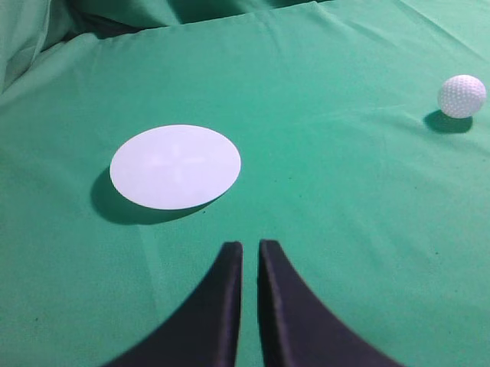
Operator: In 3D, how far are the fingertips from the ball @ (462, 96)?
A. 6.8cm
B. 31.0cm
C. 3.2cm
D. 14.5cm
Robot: B
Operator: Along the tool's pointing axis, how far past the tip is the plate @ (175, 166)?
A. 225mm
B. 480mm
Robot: A
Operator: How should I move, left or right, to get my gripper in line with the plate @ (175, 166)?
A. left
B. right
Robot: A
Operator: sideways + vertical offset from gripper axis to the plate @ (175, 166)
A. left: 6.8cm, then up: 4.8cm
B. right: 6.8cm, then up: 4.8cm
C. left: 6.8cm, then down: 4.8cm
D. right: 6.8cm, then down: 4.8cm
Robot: C
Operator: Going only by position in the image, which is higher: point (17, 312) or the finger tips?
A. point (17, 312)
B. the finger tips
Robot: B
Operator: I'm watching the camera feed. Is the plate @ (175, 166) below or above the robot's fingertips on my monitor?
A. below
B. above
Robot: B
